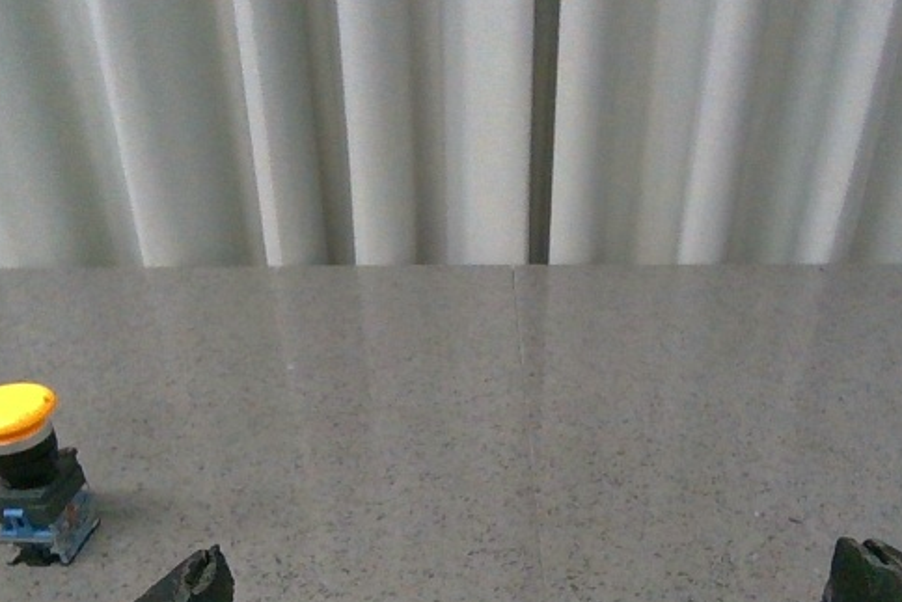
Which way is the yellow cap at 2,414 from the fingertips, left or right, and how far?
(1) 0.190 meters right
(2) 0.190 meters left
2
What's the along-axis gap between the gripper tips and the yellow cap at 2,414?
(1) 0.180 meters
(2) 0.098 meters
1
